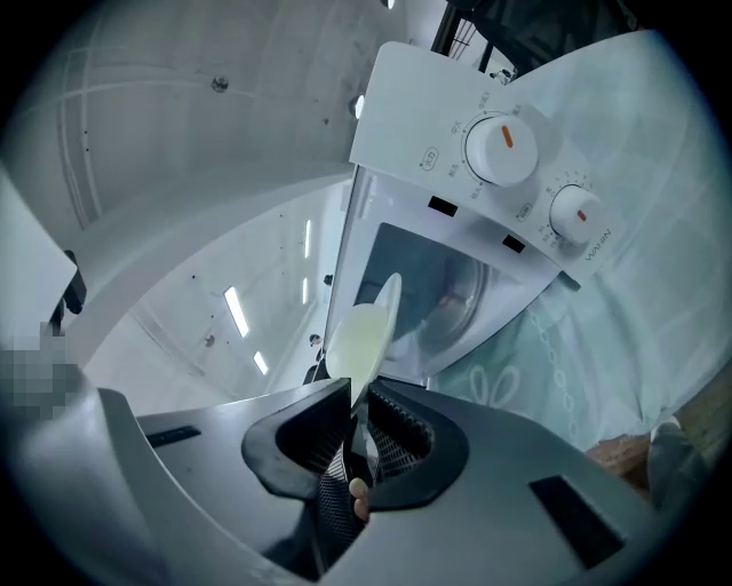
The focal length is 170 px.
Give me the depth of the point at (518, 329).
[1] 288 mm
[2] 192 mm
Answer: [2]
Give me the depth of the point at (428, 397).
[1] 75 mm
[2] 157 mm
Answer: [1]
Give me the depth of the point at (479, 364).
[1] 246 mm
[2] 118 mm
[3] 170 mm
Answer: [1]
Give me the depth of the point at (220, 228).
[1] 1093 mm
[2] 1674 mm
[3] 2564 mm
Answer: [1]
Give me the depth of the point at (503, 383).
[1] 115 mm
[2] 185 mm
[3] 298 mm
Answer: [2]
Give me the depth of the point at (270, 185).
[1] 1594 mm
[2] 2473 mm
[3] 1027 mm
Answer: [1]
